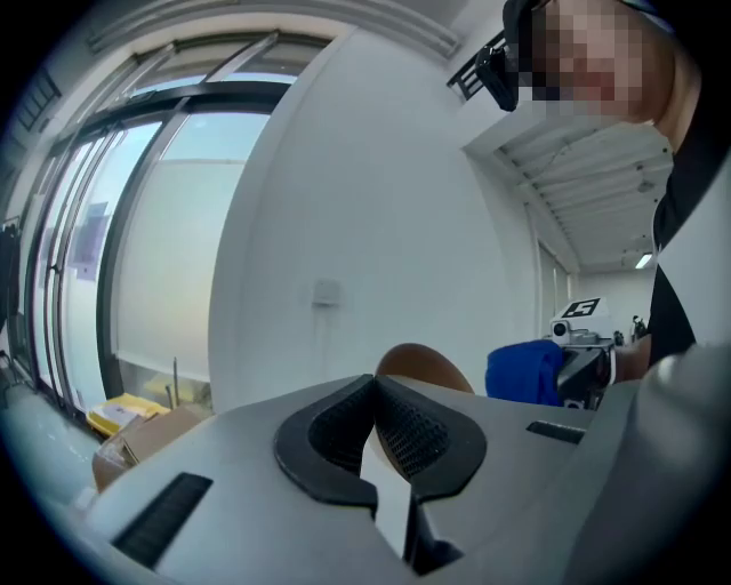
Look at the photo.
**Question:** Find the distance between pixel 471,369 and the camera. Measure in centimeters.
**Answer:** About 84.0 cm

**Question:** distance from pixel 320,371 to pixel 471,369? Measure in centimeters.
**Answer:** About 81.5 cm

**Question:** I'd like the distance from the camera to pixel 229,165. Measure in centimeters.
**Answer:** About 72.2 cm

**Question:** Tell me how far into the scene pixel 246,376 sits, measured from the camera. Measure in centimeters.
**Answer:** About 46.9 cm

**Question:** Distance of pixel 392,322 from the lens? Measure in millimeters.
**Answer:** About 676 mm

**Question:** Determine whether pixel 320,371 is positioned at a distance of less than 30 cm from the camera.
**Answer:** No

